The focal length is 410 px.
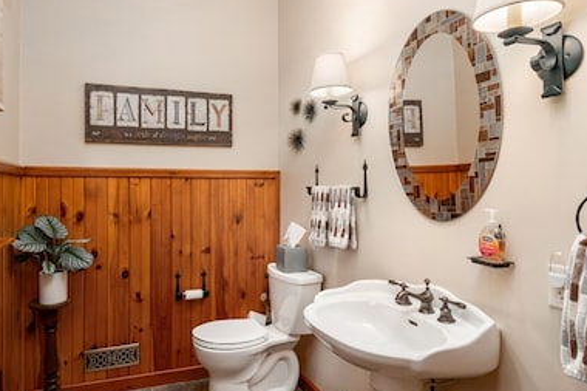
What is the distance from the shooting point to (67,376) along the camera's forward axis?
2416 mm

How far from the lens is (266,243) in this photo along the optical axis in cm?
301

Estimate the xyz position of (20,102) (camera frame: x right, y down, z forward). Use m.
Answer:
(-1.66, -0.56, 2.29)

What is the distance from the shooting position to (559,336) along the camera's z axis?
4.30ft

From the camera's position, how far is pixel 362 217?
219cm

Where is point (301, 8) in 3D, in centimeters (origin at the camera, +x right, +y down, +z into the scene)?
(4, -125, 276)

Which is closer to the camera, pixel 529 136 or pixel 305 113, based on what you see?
pixel 529 136

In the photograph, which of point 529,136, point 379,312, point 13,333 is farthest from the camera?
point 13,333

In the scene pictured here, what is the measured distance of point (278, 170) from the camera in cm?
307

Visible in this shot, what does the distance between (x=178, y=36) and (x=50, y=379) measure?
228cm

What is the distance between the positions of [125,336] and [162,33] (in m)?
2.03

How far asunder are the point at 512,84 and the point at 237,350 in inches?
69.5

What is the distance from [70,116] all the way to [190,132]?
775mm

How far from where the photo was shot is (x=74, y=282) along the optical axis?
2427 millimetres

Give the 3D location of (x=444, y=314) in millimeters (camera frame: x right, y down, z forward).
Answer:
(532, 430, 1595)

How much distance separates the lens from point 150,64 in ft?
8.67

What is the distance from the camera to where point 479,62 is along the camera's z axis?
154 cm

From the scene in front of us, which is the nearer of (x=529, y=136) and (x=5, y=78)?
(x=529, y=136)

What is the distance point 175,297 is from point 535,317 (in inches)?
80.8

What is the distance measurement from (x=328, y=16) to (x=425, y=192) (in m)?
1.29

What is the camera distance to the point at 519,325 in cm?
145

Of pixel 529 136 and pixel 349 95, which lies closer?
pixel 529 136

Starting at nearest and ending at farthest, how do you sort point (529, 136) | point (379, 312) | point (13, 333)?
point (529, 136), point (379, 312), point (13, 333)
